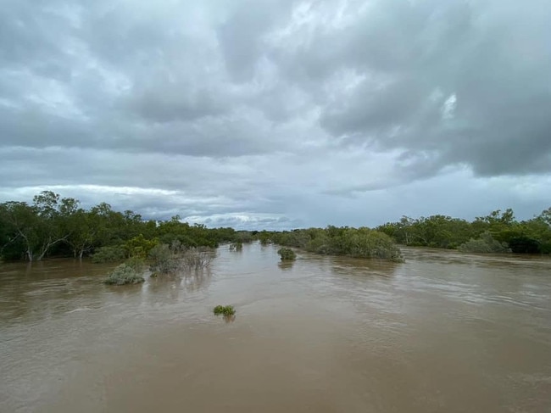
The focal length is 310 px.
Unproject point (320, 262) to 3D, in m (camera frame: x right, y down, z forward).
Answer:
(3.90, 4.90, 27.47)

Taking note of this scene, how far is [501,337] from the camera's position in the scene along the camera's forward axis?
8.30 metres

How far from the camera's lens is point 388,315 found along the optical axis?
10.4m

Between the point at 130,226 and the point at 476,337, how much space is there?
38269 mm

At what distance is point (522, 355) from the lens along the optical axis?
7160 millimetres

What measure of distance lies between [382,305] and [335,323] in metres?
3.09

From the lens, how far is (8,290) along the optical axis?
604 inches

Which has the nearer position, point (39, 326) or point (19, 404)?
point (19, 404)

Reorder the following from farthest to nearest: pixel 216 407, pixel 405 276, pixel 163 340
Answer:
pixel 405 276 → pixel 163 340 → pixel 216 407

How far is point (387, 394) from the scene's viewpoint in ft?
17.8

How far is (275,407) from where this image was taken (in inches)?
201

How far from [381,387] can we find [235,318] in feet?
18.2

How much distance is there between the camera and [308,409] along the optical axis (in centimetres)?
503

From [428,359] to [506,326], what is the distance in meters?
4.22

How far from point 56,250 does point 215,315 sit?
29540mm

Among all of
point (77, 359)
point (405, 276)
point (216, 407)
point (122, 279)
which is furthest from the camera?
point (405, 276)

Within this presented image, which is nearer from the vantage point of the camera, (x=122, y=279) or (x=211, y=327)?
(x=211, y=327)

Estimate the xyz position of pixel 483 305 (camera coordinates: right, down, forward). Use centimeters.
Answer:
(777, 371, 1171)

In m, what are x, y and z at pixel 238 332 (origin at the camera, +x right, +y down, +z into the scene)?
(-1.04, 3.53, 8.83)

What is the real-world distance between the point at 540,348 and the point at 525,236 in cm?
3495

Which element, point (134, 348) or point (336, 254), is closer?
point (134, 348)

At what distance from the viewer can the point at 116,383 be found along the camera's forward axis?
19.3ft

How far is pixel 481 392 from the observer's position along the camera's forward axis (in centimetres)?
550
